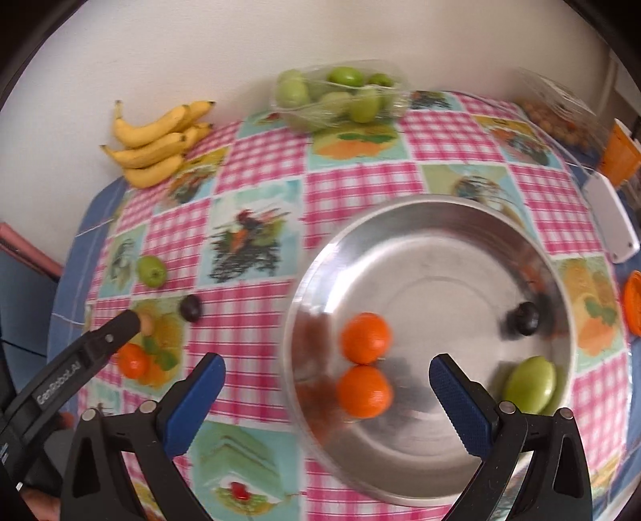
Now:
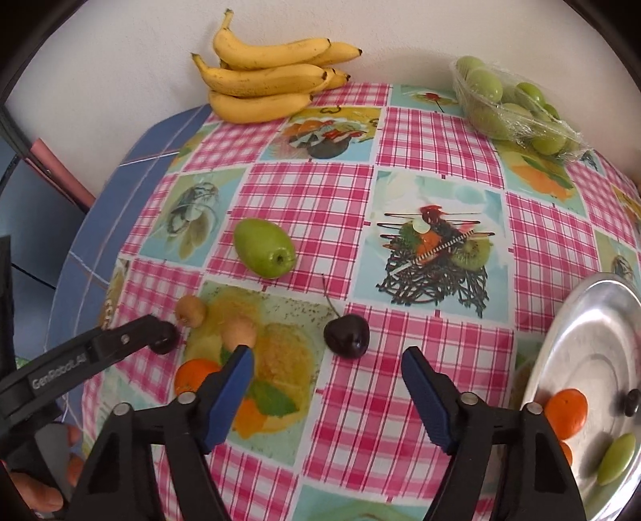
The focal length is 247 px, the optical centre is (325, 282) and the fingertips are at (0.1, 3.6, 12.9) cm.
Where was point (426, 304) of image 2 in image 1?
[236, 277]
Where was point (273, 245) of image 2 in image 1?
[150, 267]
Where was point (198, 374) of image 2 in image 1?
[133, 359]
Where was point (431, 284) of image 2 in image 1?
[240, 264]
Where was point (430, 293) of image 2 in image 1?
[238, 270]
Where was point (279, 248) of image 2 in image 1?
[153, 268]
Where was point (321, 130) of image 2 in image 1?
[189, 180]
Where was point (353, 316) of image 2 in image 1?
[190, 296]
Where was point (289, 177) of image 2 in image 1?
[168, 222]
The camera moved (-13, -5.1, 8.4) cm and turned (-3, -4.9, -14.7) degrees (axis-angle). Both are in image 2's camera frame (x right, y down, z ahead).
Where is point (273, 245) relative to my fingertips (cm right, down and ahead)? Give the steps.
Same point in image 1: (150, 267)
Lens distortion: too large to triangulate
Depth by eye ≈ 15.5 cm
Right of the camera ≈ -3.4 cm
Down from the camera ≈ -2.4 cm
From the fingertips = (right, down, depth) − fingertips = (-3.4, -2.4, 15.5) − (0.1, 3.6, 12.9) = (-3.5, -6.0, 2.6) cm
Between the fingers? no
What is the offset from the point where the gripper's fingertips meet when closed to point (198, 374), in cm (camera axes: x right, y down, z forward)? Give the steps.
Same point in image 1: (133, 359)
Lens distortion: too large to triangulate
Depth by eye ≈ 13.2 cm
Right of the camera ≈ -7.9 cm
Down from the camera ≈ 5.8 cm
From the fingertips = (right, down, depth) − fingertips = (-7.9, 5.8, 13.2) − (0.1, 3.6, 12.9) = (-8.0, 2.2, 0.3) cm
Between the fingers? no
